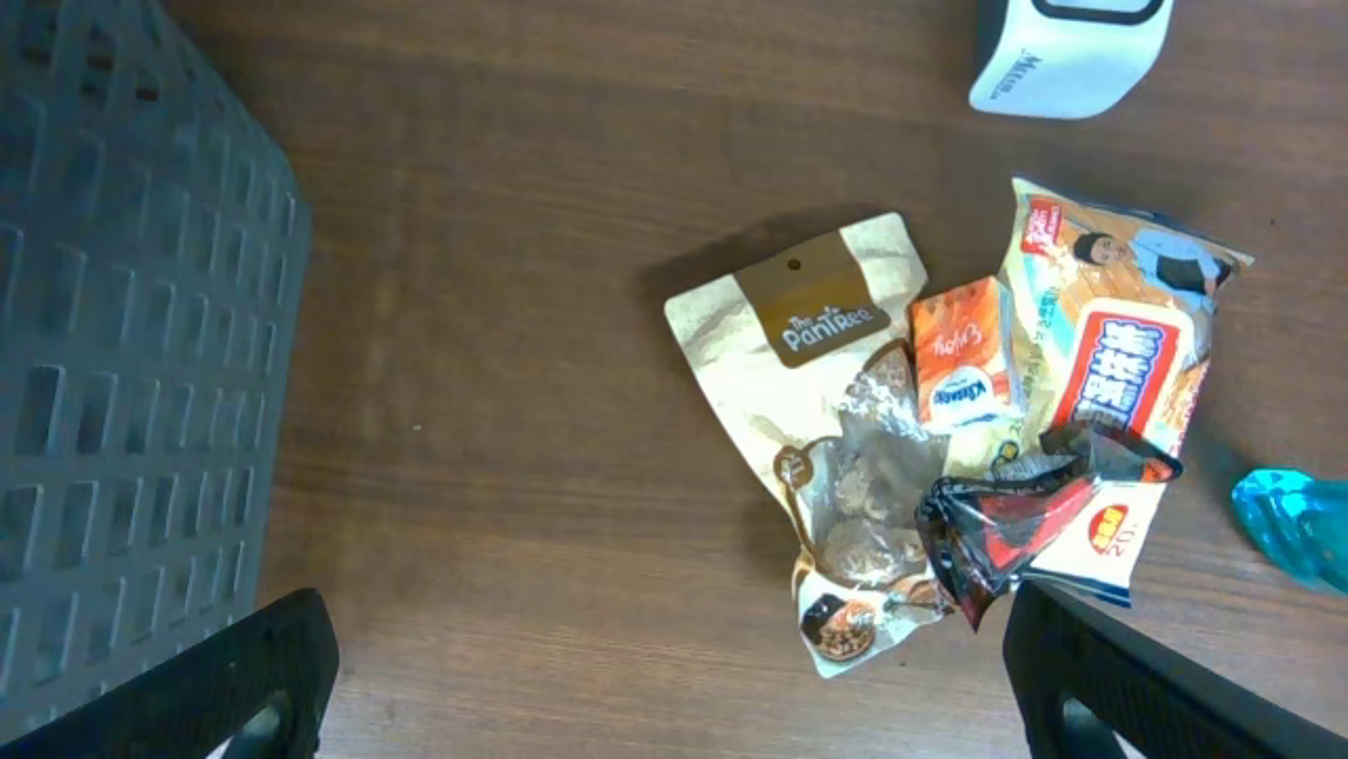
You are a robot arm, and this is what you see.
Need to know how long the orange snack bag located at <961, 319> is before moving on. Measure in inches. 2.9
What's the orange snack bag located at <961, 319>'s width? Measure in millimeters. 46
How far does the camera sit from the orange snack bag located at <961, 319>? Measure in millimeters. 364
